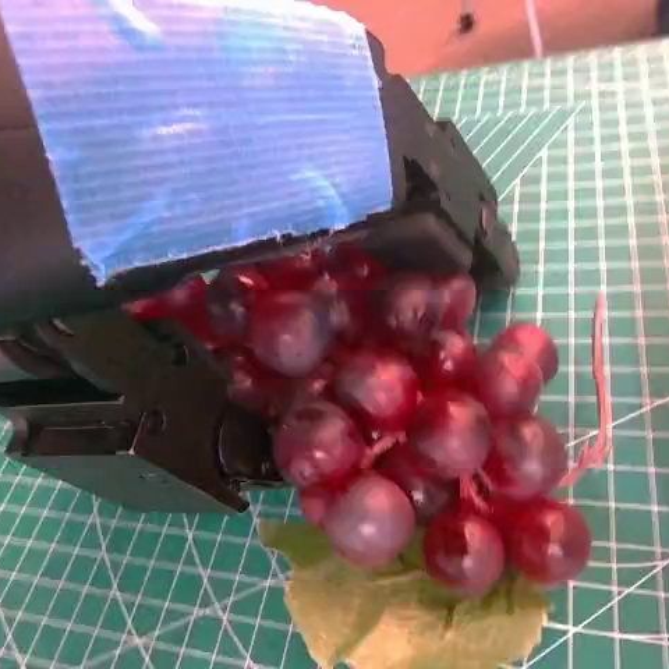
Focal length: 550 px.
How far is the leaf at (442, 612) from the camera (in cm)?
12.6
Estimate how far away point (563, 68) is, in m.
0.246
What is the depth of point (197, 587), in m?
0.150
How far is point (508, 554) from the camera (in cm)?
11.4
